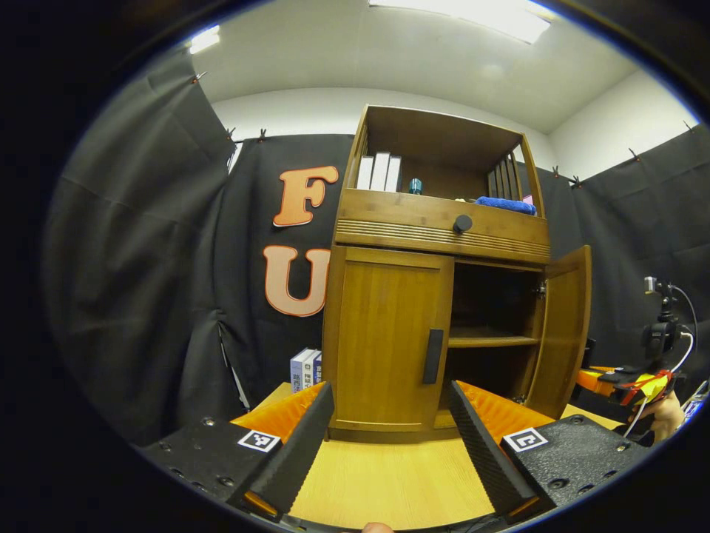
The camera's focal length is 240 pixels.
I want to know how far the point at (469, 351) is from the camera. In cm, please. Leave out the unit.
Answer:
81.3
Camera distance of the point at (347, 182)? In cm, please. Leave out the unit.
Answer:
57.3
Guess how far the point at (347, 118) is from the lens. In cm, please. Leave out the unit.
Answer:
156.6
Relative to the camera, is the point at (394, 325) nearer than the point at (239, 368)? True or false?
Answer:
True
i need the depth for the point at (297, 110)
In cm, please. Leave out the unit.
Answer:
160.4
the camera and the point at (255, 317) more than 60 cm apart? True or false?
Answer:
True
